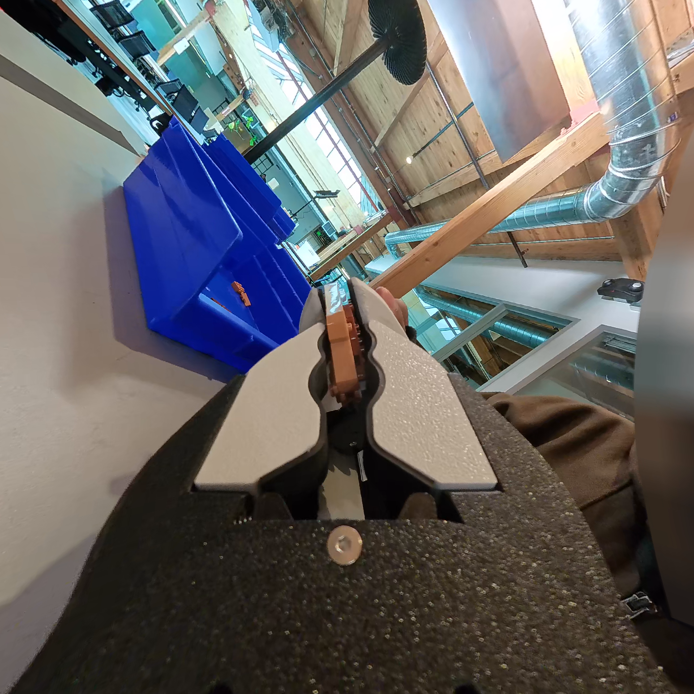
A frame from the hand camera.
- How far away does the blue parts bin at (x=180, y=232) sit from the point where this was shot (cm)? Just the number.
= 24.2
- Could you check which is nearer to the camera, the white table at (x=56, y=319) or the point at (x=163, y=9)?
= white table at (x=56, y=319)
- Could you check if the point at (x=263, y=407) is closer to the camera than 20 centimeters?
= yes
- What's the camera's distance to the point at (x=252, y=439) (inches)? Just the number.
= 2.9
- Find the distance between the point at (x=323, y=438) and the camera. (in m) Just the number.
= 0.073
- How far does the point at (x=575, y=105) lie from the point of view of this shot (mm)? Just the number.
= 1866
